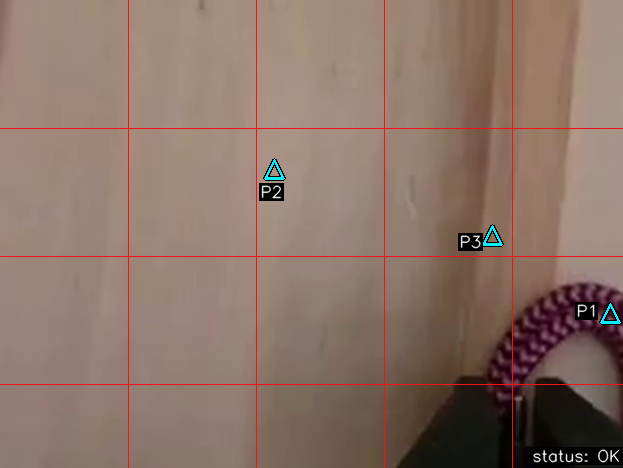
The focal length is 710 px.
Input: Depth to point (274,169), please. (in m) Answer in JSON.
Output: {"result_m": 0.112}
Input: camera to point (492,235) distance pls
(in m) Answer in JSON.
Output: {"result_m": 0.108}
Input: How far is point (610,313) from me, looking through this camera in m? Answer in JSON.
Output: {"result_m": 0.102}
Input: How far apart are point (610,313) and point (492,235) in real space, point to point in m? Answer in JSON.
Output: {"result_m": 0.022}
